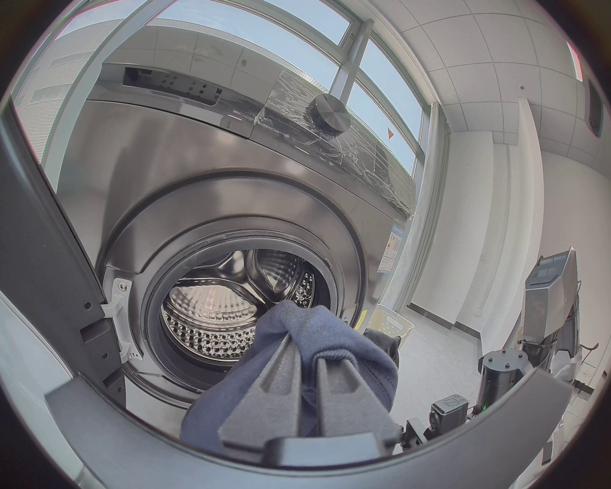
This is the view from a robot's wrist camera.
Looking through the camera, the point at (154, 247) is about 5.5 in away.
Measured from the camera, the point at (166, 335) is 8.1 in away.
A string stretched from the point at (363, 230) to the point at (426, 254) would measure 86.0 in.
